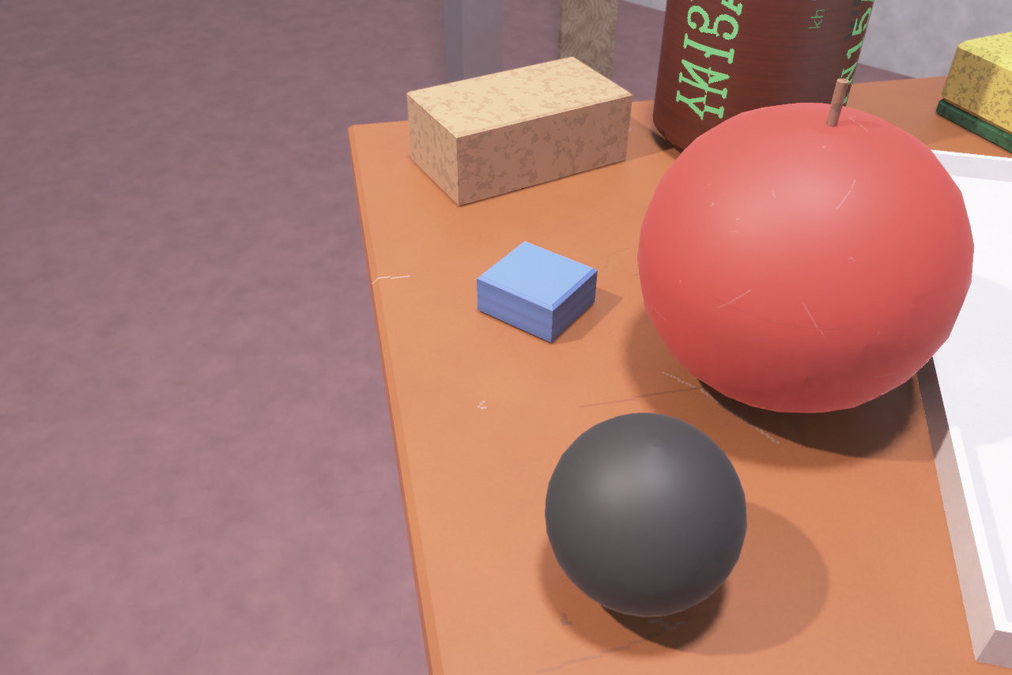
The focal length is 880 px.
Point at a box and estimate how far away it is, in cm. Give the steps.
Pixel: (518, 128)
Opposite edges: (411, 153), (631, 106)
Span in the image = sqrt((631 - 411)**2 + (153 - 106)**2) = 225 px
Actual span ~ 8.2 cm
Depth = focal length * actual span / span in the image = 880 * 8.2 / 225 = 32.1 cm
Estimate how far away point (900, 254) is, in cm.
18.0
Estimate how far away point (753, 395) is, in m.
0.204
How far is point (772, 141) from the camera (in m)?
0.193
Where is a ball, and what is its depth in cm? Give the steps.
Pixel: (646, 514)
Opposite edges: (573, 442), (718, 586)
Span in the image = sqrt((718 - 573)**2 + (586 - 442)**2) = 204 px
Actual span ~ 3.8 cm
Depth = focal length * actual span / span in the image = 880 * 3.8 / 204 = 16.4 cm
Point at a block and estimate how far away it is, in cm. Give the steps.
Pixel: (537, 290)
Opposite edges: (489, 268), (583, 310)
Span in the image = sqrt((583 - 489)**2 + (310 - 268)**2) = 103 px
Actual span ~ 3.0 cm
Depth = focal length * actual span / span in the image = 880 * 3.0 / 103 = 25.6 cm
